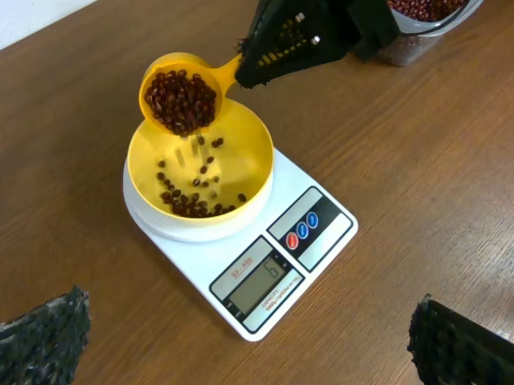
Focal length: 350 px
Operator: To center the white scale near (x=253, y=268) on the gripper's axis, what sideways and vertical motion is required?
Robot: 2 mm to the left and 124 mm down
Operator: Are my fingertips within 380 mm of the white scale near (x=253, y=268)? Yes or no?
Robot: yes
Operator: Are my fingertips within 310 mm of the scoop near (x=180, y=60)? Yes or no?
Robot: yes
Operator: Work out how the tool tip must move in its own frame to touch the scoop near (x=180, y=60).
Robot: 54 mm to the left, 48 mm up and 199 mm forward
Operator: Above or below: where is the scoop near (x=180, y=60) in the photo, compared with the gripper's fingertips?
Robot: above
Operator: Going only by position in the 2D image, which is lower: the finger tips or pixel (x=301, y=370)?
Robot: pixel (x=301, y=370)
